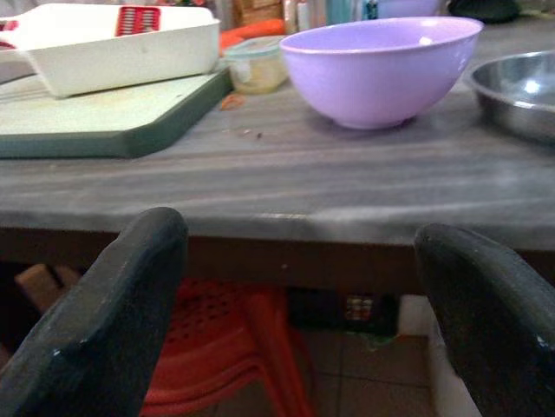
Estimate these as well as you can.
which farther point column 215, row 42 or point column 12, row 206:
point column 215, row 42
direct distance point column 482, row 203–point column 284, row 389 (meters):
0.51
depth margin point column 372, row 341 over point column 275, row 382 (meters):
0.32
